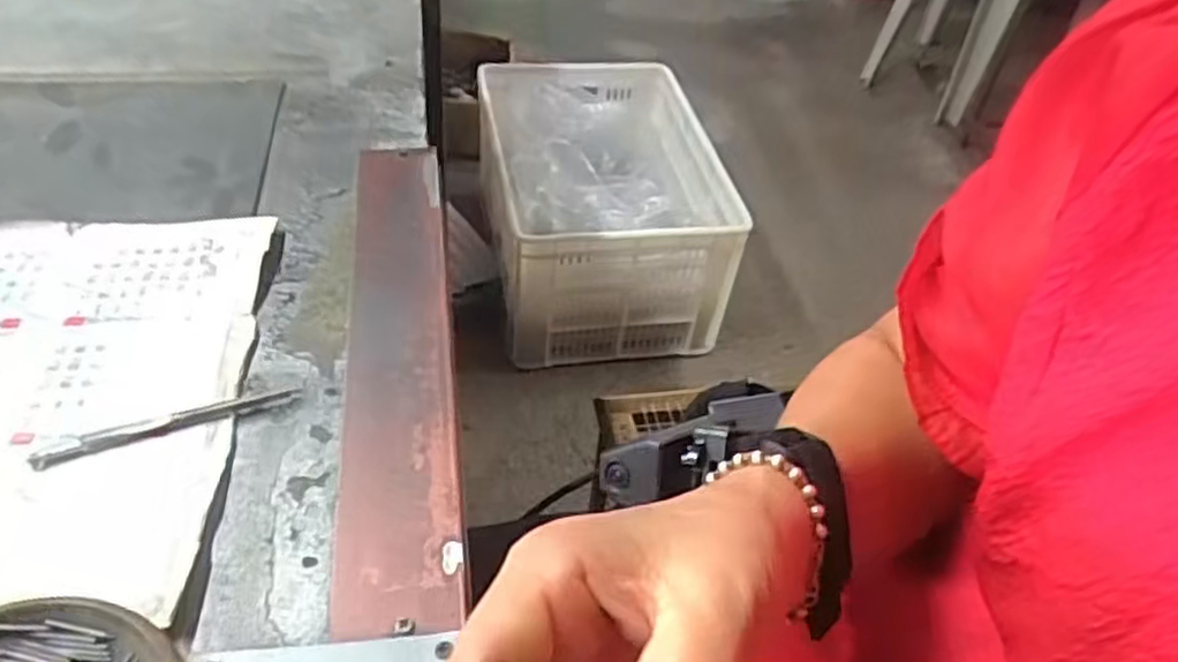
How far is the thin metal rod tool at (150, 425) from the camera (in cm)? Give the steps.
Edge pixels: (27, 462), (299, 388)
Physical span across the line of sight ≈ 12.1 cm
Apparent span = √((299 - 27)² + (462 - 388)²) = 282 px
Focal length ≈ 820 px
Distance = focal length × physical span / apparent span = 820 × 12.1 / 282 = 35.2 cm
